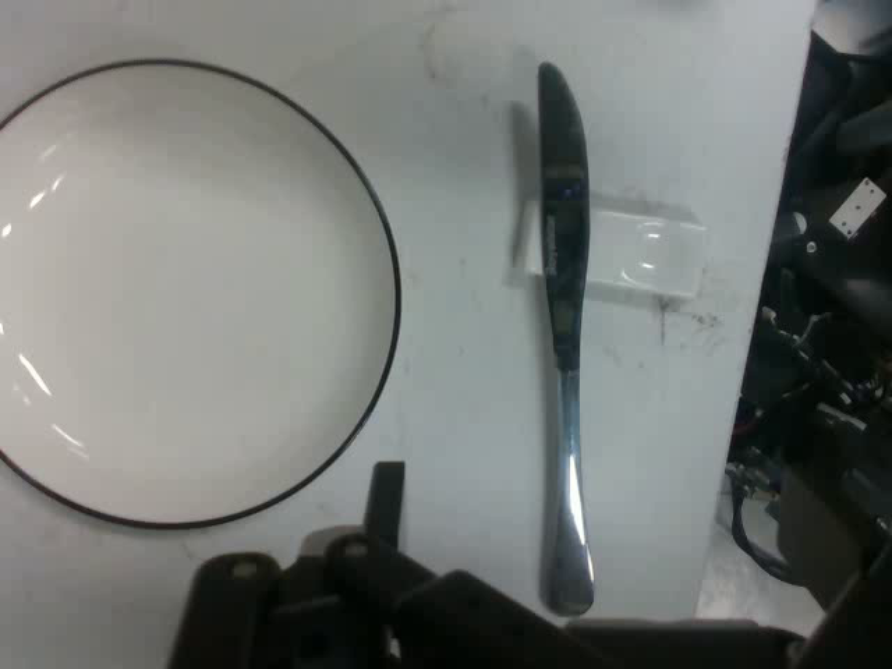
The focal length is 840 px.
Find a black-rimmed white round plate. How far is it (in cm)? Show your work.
Position in the image: (200, 275)
Opposite edges: (200, 64), (200, 524)
Apparent span = 524 - 64 = 460 px
True span ~ 18.8 cm
Distance from the camera = focal length * true span / apparent span = 840 * 18.8 / 460 = 34.3 cm
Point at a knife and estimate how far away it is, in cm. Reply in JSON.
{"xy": [562, 135], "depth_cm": 33.4}
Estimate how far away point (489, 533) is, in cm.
37.0
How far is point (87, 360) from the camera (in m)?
0.36
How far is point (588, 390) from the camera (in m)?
0.37
